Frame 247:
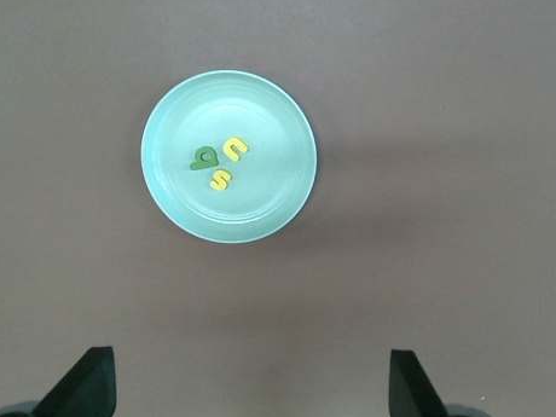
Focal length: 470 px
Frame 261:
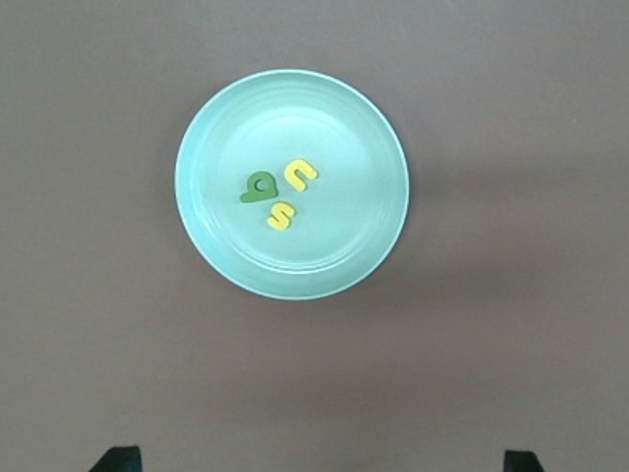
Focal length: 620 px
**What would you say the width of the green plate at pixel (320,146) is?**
About 19.8 cm

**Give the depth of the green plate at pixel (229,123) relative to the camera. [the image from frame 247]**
About 53.4 cm

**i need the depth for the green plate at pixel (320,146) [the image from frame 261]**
About 52.5 cm

